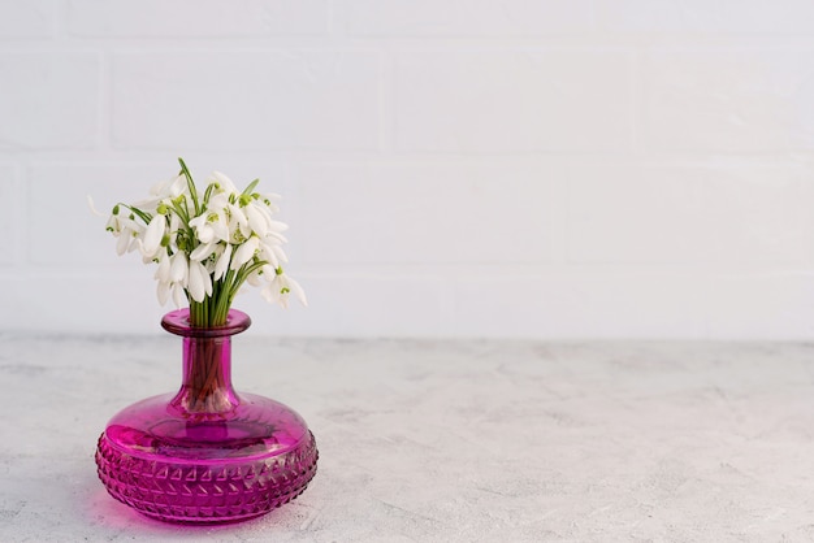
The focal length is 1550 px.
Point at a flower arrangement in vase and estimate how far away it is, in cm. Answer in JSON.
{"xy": [206, 411], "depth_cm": 75.3}
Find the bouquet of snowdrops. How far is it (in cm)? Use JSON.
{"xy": [208, 244], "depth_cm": 72.5}
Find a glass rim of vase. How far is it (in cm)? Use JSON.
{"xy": [204, 331], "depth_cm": 75.2}
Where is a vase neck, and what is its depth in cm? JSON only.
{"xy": [206, 365], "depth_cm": 75.8}
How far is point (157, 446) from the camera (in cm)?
73.4
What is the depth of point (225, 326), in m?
0.757
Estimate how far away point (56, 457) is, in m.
0.857
